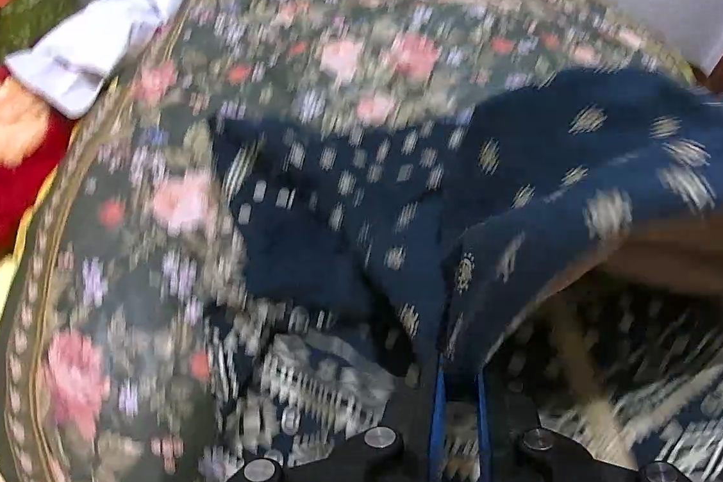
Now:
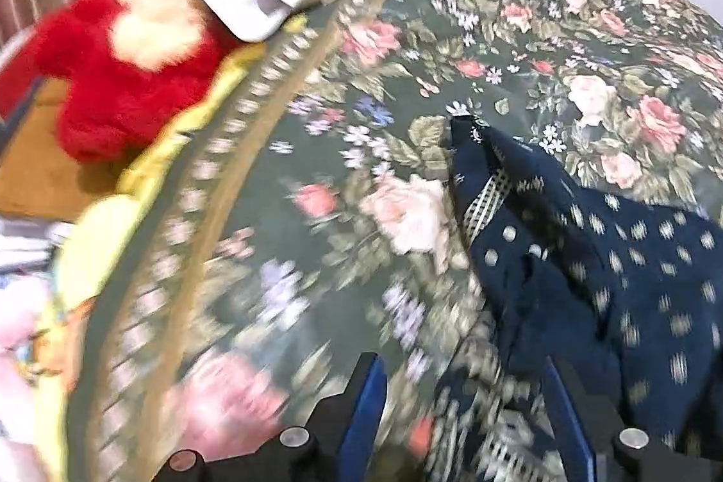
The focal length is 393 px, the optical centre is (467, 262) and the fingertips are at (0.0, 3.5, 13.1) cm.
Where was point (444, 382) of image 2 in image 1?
[205, 314]
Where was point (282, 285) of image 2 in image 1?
[94, 276]
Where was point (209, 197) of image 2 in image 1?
[50, 237]
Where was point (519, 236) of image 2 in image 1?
[268, 190]
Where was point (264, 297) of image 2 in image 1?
[84, 288]
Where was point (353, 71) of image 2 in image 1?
[141, 112]
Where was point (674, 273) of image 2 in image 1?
[408, 179]
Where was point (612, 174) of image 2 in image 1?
[368, 116]
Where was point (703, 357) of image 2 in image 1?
[425, 244]
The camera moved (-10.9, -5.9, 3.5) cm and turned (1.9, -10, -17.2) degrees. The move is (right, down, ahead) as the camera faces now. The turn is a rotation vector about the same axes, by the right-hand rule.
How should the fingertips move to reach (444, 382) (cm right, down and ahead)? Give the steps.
In image 1: (205, 314)
Lens distortion: too large to triangulate
Estimated depth ≈ 18.3 cm
Right of the camera ≈ -1.1 cm
Down from the camera ≈ 5.8 cm
Offset = (right, down, depth) − fingertips = (-1.1, 5.8, 18.3) − (0.0, 3.5, 13.1) = (-1.1, 2.3, 5.2) cm
Between the fingers? no
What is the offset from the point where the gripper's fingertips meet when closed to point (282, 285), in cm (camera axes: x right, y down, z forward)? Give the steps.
In image 1: (94, 276)
Lens distortion: too large to triangulate
Estimated depth ≈ 15.9 cm
Right of the camera ≈ -8.1 cm
Down from the camera ≈ 1.0 cm
Offset = (right, down, depth) − fingertips = (-8.1, 1.0, 15.9) − (0.0, 3.5, 13.1) = (-8.1, -2.5, 2.8) cm
Between the fingers? no
